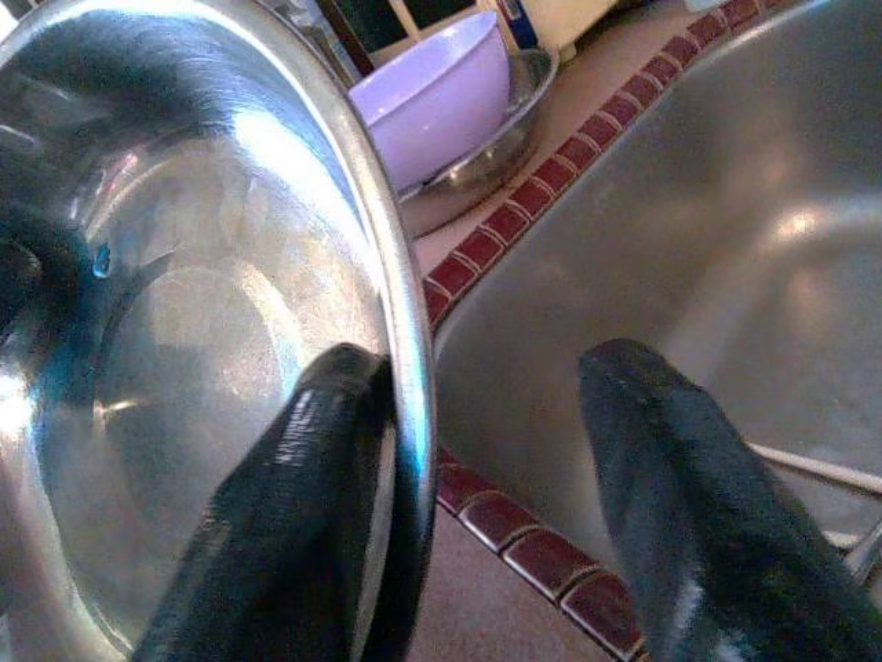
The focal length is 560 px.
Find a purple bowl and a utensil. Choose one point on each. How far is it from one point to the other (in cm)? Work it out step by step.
Purple bowl: at (433, 104), depth ≈ 26.4 cm
Utensil: at (433, 203), depth ≈ 27.3 cm
Difference in the image plane ≈ 4.6 cm
Depth difference = 27.3 − 26.4 = 0.9 cm
Straight-line distance = √(difference in the image plane² + depth difference²) = √(4.6² + 0.9²) = 4.7 cm
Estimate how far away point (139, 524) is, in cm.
15.2
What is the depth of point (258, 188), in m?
0.123
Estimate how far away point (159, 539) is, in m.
0.149
